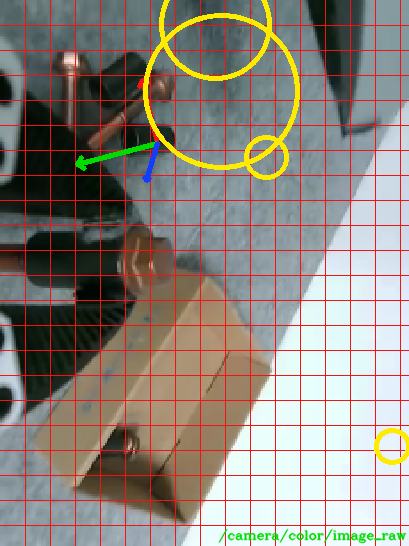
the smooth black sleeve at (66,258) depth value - 4.5in
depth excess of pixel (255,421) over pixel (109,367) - 8.9in
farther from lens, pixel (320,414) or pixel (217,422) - Pixel (320,414)
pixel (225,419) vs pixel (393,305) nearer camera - Pixel (225,419)
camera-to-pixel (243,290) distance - 16.6in
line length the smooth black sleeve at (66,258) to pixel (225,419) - 12.0in
